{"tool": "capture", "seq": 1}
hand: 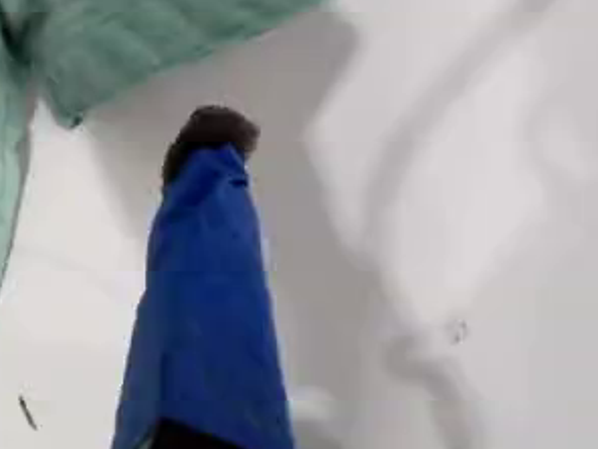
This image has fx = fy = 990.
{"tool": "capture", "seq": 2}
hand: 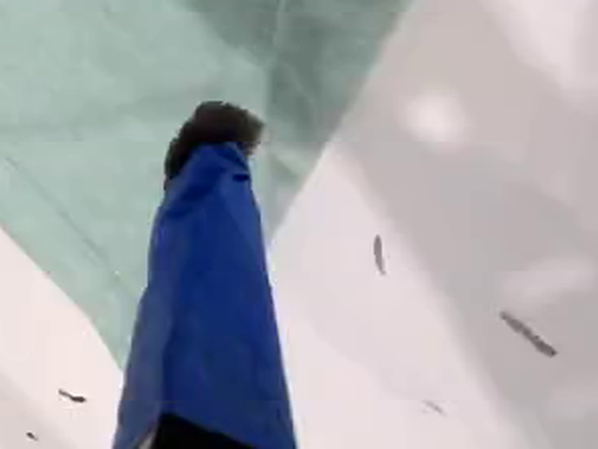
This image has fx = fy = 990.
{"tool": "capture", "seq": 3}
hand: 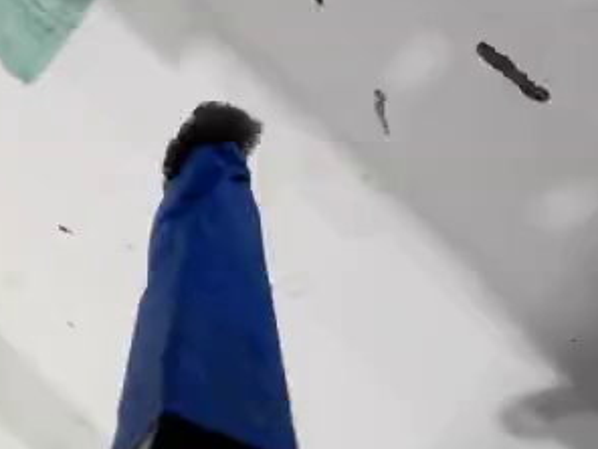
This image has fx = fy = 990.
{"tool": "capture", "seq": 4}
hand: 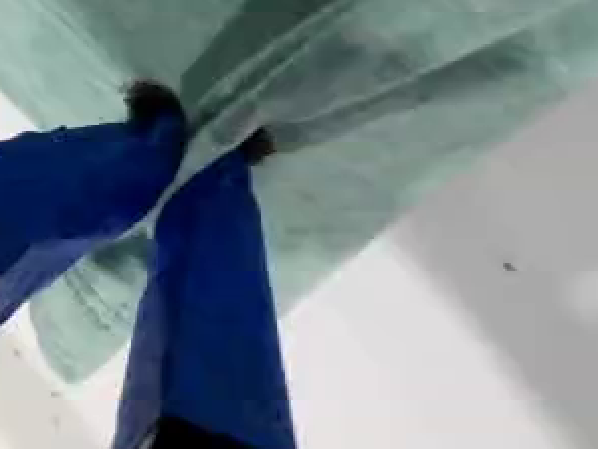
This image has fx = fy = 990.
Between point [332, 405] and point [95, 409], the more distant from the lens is point [95, 409].
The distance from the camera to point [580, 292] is 16.5 cm.
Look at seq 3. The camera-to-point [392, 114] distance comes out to 18.5 cm.
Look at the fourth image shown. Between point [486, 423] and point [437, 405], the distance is 0.9 cm.
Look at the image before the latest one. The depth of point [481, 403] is 21.9 cm.
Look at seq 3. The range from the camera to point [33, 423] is 27.6 cm.
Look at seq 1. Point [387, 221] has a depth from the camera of 23.7 cm.
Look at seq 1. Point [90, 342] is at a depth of 27.3 cm.
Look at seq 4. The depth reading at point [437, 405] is 19.0 cm.
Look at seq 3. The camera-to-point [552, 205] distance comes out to 18.6 cm.
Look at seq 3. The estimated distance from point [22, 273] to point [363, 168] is 9.8 cm.
